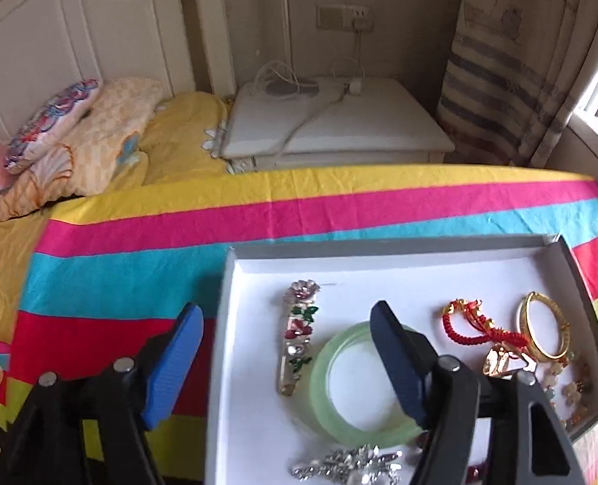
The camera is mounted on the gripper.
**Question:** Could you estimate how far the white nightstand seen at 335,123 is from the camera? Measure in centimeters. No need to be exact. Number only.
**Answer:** 61

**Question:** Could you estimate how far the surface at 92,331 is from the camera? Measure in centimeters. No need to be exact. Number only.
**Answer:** 17

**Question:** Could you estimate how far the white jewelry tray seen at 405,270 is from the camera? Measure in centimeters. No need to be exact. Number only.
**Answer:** 20

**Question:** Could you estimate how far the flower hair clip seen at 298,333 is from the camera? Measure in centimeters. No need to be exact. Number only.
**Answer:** 17

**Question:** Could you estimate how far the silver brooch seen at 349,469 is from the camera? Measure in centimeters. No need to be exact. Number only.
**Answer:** 11

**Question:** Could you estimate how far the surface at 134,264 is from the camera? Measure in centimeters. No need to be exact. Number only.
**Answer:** 21

